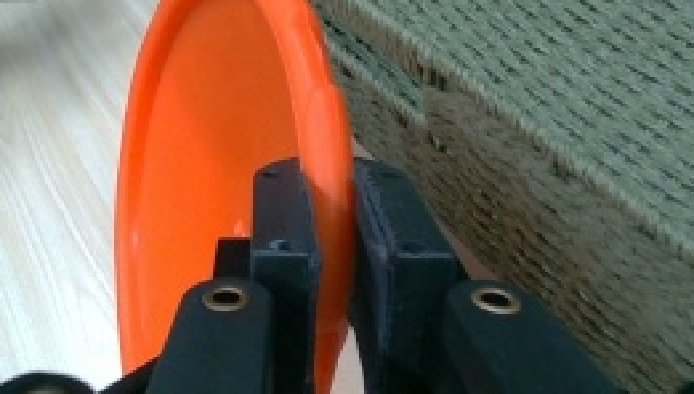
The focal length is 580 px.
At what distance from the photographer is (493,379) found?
0.06m

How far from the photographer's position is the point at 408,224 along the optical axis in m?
0.08

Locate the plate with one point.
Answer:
(216,150)

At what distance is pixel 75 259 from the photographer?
33.0 centimetres

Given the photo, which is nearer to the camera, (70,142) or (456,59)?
(456,59)

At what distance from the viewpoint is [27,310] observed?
1.049ft

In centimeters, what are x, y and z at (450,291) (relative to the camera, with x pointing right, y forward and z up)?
(1.2, 7.4, -1.1)

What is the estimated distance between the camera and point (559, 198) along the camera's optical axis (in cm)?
19.1

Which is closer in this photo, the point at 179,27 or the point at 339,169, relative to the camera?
the point at 339,169

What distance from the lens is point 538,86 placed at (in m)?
0.33

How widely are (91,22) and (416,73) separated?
0.33m

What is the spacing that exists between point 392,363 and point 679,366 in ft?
0.51

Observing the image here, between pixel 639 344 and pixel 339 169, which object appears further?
pixel 639 344

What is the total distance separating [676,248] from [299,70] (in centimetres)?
11.4

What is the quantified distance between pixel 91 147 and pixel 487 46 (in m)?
0.26

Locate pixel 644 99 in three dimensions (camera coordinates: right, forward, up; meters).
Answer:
(0.149, 0.313, 0.050)

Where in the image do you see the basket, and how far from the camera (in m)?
(610,43), 0.333 m

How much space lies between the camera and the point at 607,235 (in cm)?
18.3

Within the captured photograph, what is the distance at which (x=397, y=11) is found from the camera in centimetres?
37.2
